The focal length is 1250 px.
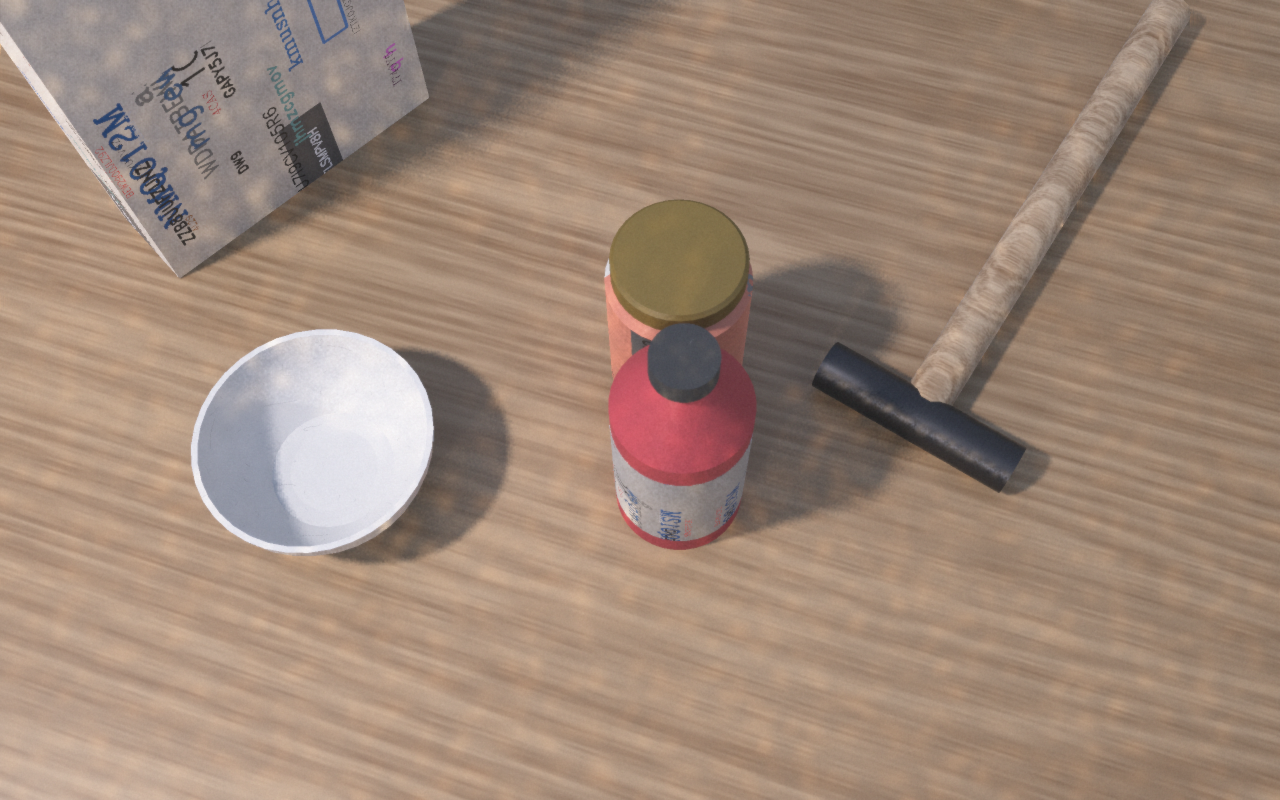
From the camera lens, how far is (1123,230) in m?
0.710

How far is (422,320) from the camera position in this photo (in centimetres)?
69.3

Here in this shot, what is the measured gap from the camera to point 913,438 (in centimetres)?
64.3

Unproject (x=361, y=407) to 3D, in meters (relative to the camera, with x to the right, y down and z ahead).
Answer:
(-0.147, 0.004, 0.662)

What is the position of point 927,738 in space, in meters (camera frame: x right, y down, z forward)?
(0.137, 0.161, 0.597)

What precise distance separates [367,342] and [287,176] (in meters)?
0.139

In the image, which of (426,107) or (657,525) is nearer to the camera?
(657,525)

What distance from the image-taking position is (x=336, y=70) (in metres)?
0.678

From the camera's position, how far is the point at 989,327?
26.02 inches

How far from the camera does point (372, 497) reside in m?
0.646

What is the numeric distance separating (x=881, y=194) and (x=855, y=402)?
142 millimetres

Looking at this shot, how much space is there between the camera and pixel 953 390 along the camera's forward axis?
648 mm

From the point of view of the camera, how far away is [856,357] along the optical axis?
2.141 ft

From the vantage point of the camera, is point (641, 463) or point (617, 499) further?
point (617, 499)

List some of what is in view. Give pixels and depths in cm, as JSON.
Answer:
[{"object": "bottle", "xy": [681, 437], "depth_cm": 52.7}, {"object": "bowl", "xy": [313, 443], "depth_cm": 65.9}]

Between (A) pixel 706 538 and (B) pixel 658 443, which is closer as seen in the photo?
(B) pixel 658 443

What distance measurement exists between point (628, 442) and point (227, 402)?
0.224m

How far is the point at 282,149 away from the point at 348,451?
174mm
